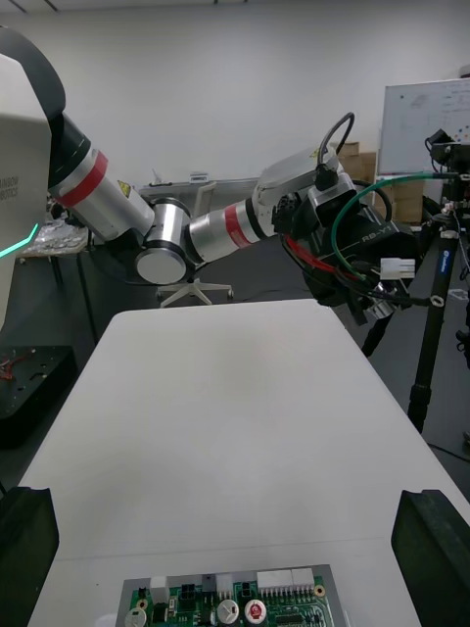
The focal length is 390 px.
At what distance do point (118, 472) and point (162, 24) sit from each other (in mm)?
5174

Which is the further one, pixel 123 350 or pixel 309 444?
pixel 123 350

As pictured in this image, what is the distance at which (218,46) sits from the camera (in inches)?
174.89

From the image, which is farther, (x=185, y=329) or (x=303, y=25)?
(x=303, y=25)

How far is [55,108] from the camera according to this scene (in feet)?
1.435

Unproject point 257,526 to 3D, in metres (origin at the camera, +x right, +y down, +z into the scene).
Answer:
(0.040, 0.312, 0.563)

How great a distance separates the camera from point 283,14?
434.6 cm

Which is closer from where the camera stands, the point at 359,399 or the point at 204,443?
the point at 204,443

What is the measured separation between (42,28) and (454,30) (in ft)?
15.612

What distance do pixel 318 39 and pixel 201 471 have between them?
17.263ft

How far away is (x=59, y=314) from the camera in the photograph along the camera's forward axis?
10.322 ft

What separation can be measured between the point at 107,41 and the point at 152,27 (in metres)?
0.546

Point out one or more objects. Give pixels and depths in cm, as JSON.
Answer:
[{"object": "whiteboard", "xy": [426, 119], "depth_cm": 396.7}]

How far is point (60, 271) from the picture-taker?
13.271 ft

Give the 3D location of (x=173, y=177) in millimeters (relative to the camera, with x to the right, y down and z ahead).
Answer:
(-718, -1761, 4945)

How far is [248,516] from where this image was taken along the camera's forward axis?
577 millimetres

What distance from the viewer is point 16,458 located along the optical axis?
5.705 feet

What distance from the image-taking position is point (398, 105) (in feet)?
12.882
